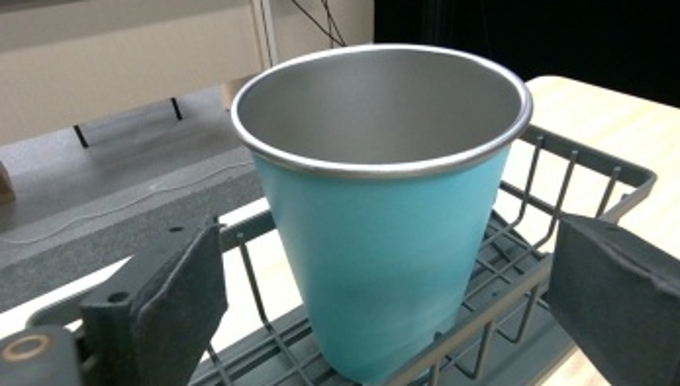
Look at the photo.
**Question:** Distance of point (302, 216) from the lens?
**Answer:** 0.11 m

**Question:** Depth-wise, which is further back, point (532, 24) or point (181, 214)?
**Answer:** Point (181, 214)

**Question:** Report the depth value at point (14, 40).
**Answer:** 1.22 m

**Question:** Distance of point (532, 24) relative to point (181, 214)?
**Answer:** 1.26 m

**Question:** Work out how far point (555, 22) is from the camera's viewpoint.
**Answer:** 1.03 m

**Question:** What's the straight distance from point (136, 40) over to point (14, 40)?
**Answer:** 0.32 m

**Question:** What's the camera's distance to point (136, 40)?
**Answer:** 1.40 m

